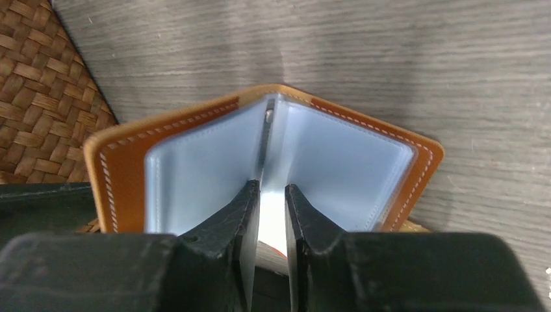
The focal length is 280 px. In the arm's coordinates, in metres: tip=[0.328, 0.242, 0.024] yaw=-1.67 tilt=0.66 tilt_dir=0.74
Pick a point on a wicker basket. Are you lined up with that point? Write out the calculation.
Wicker basket: at (54, 110)
Where the gripper would land if lowered vertically: (277, 182)
Offset right in the image: about -0.152 m
Offset up in the image: about 0.026 m
Image right, in the arm's axes = (cos(yaw), sin(yaw)) = (cos(-1.67), sin(-1.67)) = (-0.099, -0.995)
Image up, in the arm's axes = (-sin(yaw), cos(yaw)) = (0.995, -0.099)
Move = offset right * image right + offset up * image up = -0.152 * (-0.099, -0.995) + 0.026 * (0.995, -0.099) = (0.041, 0.149) m
Goal = tip + move = (0.328, 0.242) + (0.041, 0.149) = (0.369, 0.391) m
Length of the move = sqrt(0.041^2 + 0.149^2) = 0.155 m
Lined up (within 0.02 m)? 0.155 >= 0.02, so no
